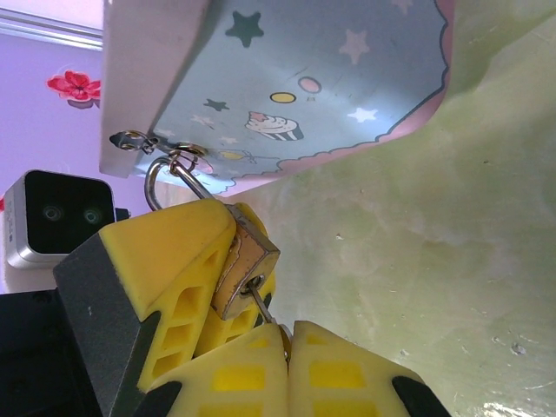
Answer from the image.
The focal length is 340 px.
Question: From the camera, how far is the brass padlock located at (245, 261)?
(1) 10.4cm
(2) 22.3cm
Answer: (1)

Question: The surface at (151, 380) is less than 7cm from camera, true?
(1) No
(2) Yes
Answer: (1)

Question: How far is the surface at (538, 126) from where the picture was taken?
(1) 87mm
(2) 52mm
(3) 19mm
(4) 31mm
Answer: (1)

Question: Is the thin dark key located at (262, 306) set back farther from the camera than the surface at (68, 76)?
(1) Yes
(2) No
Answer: (2)

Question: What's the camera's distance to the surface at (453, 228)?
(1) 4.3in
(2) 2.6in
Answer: (1)

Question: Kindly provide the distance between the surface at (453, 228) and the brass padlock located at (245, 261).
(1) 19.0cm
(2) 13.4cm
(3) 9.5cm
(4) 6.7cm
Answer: (4)

